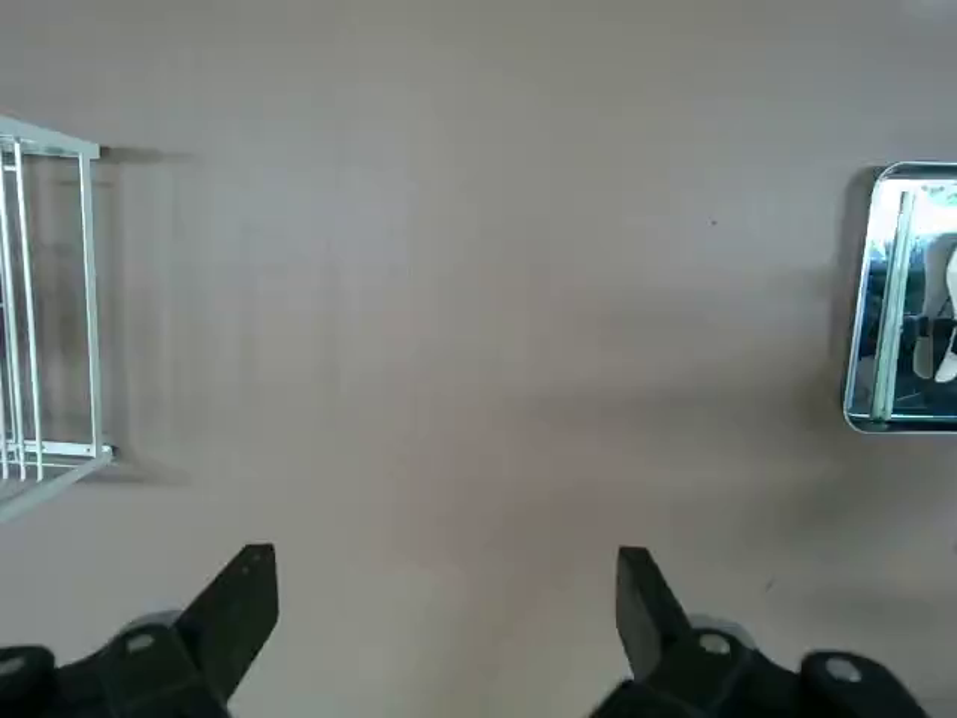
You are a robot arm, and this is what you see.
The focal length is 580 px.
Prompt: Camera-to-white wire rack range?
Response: 58.7cm.

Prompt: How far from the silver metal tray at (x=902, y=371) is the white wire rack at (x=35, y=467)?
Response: 88.7cm.

